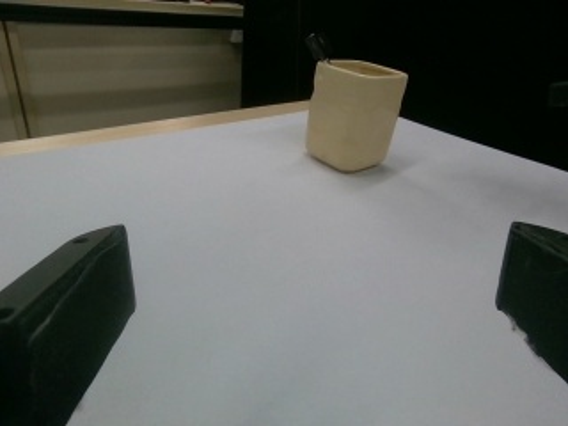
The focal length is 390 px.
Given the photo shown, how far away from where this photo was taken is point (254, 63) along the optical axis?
4.797 feet

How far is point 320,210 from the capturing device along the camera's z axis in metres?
0.362

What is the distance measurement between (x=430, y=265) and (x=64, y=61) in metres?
1.464

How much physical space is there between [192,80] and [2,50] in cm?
73.5

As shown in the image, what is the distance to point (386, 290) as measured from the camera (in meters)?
0.275

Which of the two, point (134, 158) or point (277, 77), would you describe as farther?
point (277, 77)

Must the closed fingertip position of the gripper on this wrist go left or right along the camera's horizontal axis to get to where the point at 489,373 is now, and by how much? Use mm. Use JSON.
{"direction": "right", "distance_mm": 110}

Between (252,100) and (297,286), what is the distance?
1390mm

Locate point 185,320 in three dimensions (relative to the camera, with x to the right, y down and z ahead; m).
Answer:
(-0.059, 0.064, 0.227)

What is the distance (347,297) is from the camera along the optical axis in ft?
0.864

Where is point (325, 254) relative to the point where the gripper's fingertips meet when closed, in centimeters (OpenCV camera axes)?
(2.4, 2.6, 19.1)

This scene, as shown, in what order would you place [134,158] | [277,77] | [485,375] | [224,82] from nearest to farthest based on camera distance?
[485,375] → [134,158] → [277,77] → [224,82]

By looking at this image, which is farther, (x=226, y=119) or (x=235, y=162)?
(x=226, y=119)

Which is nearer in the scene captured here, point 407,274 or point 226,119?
point 407,274

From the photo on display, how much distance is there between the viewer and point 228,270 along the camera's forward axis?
0.271 metres

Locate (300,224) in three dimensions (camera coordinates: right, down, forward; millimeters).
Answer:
(15, 10, 337)

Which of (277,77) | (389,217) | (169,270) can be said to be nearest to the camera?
(169,270)

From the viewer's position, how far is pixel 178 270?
0.264m

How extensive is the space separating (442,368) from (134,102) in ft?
5.328

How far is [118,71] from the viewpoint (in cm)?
147.4

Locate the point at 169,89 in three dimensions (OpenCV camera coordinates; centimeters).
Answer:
(-50.2, -54.0, 166.8)

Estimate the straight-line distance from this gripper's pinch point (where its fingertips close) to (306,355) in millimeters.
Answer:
128

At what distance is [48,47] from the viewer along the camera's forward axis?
126.9 centimetres

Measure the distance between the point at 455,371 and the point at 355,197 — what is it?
20.6 centimetres

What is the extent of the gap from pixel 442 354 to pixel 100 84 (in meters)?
1.558

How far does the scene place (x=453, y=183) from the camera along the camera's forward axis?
0.460 meters

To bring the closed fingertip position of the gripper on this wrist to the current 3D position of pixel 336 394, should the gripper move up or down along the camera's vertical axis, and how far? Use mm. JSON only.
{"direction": "down", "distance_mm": 87}
